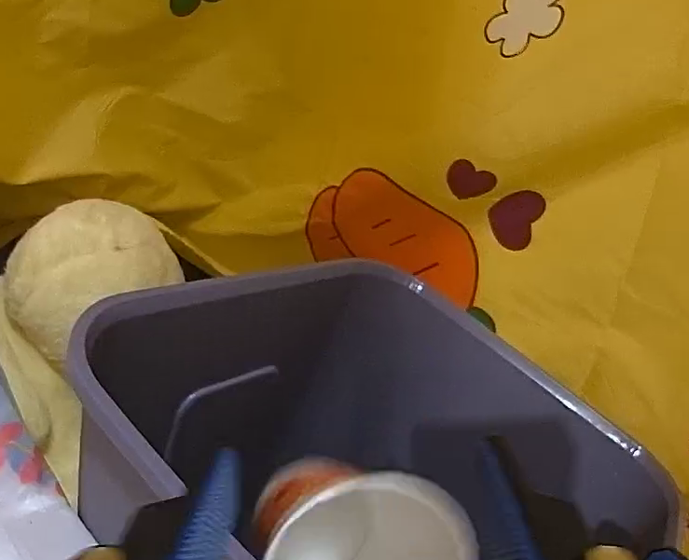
Which one is closer to the lens, the point at x=159, y=170 or the point at x=14, y=76, in this image? the point at x=14, y=76
Judge whether the point at x=369, y=244 lies more than 13 in away from the camera. yes
Please compare the point at x=59, y=330 and the point at x=235, y=335 and say which is nearer to the camera. the point at x=235, y=335
Checking: how far is the point at x=164, y=292 from my camera right now? 8.5 in
How far off is the point at x=31, y=315 from whoever took this picture? 13.1 in
What's the spatial distance between the point at x=59, y=330 and the point at x=31, y=315? 0.9 in
I need the actual distance from the point at x=164, y=292 to the point at x=159, y=170, not the on-screen one. 12.6 in
